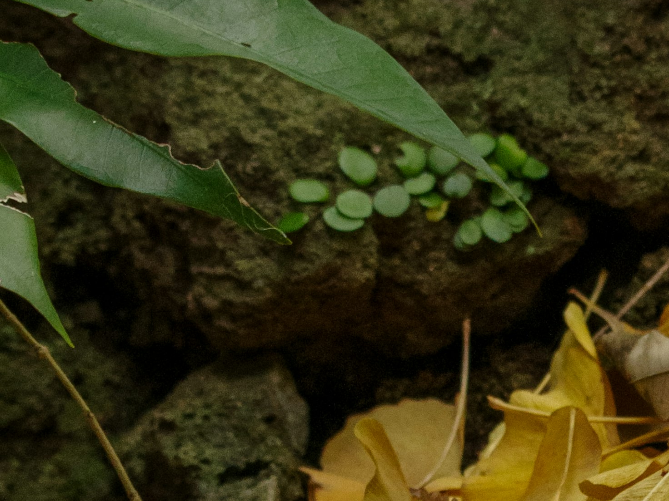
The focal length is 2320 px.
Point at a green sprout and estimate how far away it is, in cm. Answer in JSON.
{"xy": [420, 190], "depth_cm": 74.0}
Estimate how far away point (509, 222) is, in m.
0.746
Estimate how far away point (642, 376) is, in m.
0.715
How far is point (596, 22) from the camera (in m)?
0.756
